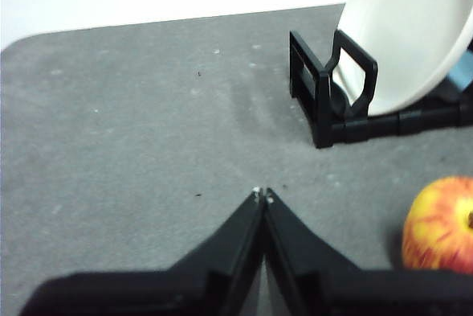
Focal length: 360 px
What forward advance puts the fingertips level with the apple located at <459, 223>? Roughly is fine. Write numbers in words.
two inches
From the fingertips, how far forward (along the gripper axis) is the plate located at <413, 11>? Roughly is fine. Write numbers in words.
eleven inches
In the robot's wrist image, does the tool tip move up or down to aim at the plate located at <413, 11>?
up
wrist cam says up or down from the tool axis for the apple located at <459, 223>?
down
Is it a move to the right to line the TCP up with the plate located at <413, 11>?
yep
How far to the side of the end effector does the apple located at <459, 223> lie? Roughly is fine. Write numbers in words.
right four inches
